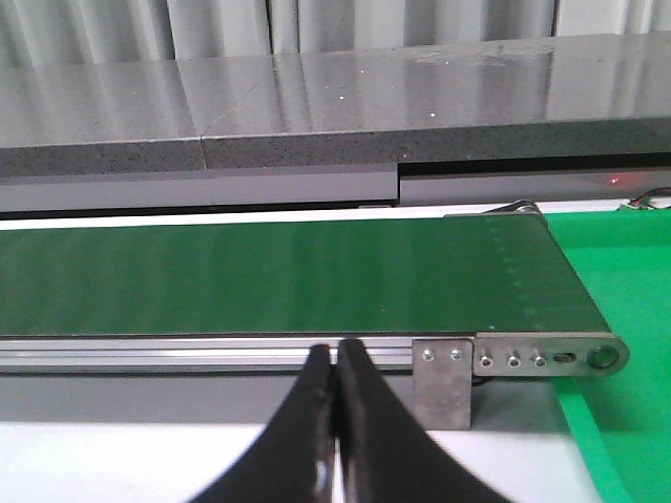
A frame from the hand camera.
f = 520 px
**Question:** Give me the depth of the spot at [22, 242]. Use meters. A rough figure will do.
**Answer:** roughly 0.44 m

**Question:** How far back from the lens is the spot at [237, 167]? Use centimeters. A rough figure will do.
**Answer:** roughly 60 cm

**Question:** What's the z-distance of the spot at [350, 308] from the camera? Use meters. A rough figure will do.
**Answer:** roughly 0.32 m

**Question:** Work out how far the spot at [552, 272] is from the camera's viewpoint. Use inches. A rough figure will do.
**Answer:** roughly 13 in

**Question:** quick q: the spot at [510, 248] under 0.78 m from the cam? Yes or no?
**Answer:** yes

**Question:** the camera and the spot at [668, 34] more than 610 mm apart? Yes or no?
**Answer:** yes

